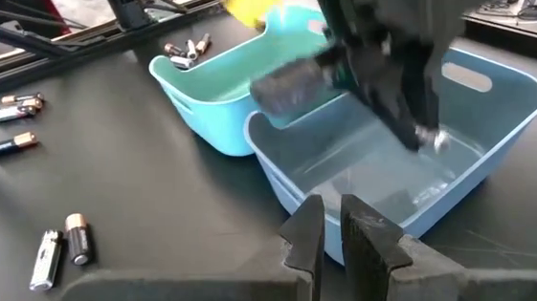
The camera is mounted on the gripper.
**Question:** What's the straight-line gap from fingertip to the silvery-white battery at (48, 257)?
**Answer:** Distance from the fingertips to the silvery-white battery at (48, 257): 10.1 inches.

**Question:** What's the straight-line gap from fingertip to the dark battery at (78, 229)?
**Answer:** Distance from the fingertips to the dark battery at (78, 229): 9.9 inches.

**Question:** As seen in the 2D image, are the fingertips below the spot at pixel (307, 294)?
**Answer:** No.

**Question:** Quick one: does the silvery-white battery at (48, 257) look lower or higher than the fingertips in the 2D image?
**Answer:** In the 2D image, the silvery-white battery at (48, 257) appears lower than the fingertips.

